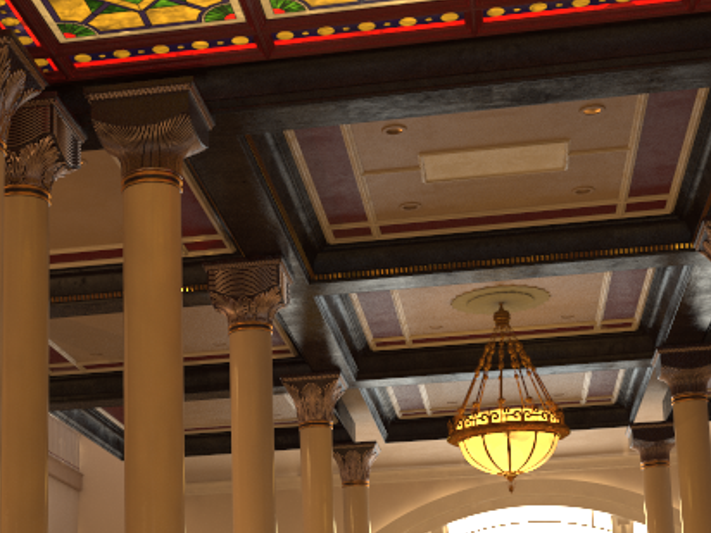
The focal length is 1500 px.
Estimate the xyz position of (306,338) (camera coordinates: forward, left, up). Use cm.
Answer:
(1480, 46, -72)

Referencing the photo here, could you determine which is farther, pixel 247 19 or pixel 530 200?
pixel 530 200

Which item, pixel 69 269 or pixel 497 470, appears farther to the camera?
pixel 497 470

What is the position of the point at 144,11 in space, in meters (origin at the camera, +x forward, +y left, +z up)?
(8.80, 1.23, 1.45)

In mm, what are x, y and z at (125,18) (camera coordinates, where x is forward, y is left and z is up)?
(8863, 1353, 1425)

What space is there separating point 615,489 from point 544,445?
1014cm

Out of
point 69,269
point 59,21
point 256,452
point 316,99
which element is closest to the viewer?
point 59,21

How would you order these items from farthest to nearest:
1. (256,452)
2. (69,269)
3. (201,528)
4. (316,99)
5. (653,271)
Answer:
(201,528)
(653,271)
(69,269)
(256,452)
(316,99)

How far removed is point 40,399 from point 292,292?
4725 millimetres

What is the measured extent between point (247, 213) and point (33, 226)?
98.3 inches

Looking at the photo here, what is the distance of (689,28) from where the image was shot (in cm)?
926

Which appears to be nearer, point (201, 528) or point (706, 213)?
point (706, 213)

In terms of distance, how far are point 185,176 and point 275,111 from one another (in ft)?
6.27

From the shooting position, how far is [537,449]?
46.5 ft

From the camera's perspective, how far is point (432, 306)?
15037 mm

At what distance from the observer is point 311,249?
42.0ft

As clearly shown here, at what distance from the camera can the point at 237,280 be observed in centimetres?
1224

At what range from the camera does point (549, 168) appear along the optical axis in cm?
1160

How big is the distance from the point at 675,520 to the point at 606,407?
184 inches

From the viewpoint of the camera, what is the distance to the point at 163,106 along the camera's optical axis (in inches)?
354

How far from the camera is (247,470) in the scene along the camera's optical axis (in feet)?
39.0

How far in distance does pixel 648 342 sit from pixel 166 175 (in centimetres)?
858

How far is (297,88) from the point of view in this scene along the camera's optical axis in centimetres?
946
